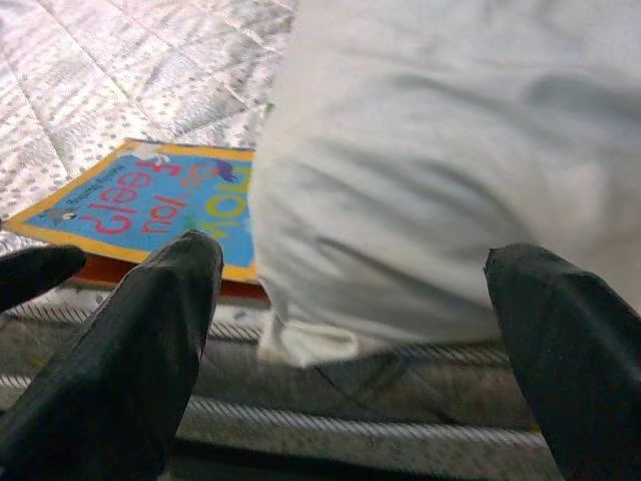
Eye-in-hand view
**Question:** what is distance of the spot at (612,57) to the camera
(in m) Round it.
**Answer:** 0.16 meters

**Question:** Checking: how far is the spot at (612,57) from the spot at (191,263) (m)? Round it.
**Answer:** 0.17 meters

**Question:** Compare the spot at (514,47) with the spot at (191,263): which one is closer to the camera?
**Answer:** the spot at (191,263)

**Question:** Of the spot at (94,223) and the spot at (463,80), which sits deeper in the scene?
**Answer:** the spot at (94,223)

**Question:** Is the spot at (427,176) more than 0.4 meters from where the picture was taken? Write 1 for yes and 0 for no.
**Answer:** 0

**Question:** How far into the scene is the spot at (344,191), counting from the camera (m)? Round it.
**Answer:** 0.21 meters

